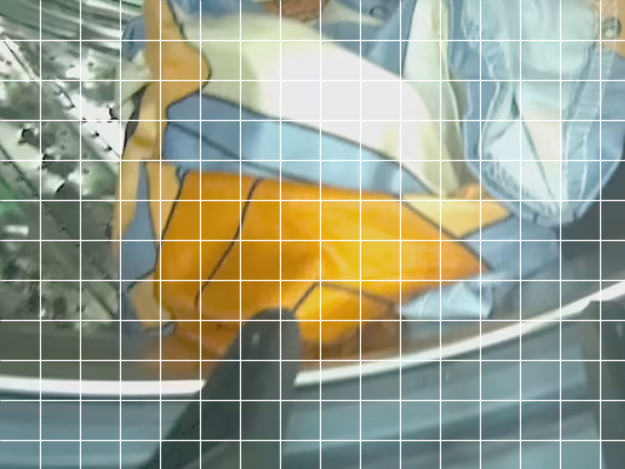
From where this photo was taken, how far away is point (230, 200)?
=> 19.4 centimeters.
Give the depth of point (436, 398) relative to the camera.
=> 17.3 centimeters.
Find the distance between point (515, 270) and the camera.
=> 19.0 centimeters.
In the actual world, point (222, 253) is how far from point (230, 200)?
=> 1.5 centimeters.
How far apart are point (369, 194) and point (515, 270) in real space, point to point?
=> 4.6 centimeters.
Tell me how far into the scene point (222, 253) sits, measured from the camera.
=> 19.7 centimeters.
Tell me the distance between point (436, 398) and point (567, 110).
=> 8.6 centimeters.
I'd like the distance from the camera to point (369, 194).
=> 18.3 centimeters.
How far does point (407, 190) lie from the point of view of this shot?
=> 18.2 centimeters.
